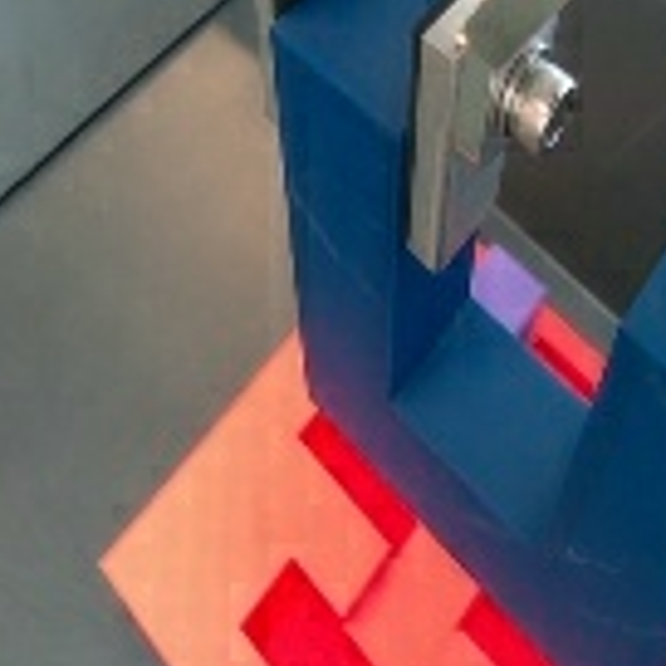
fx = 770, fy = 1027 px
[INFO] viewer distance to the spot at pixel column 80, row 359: 45 cm
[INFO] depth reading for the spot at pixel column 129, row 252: 48 cm
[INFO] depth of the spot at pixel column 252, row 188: 50 cm
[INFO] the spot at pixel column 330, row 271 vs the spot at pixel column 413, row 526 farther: the spot at pixel column 413, row 526
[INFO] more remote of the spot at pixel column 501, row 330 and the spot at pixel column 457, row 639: the spot at pixel column 457, row 639
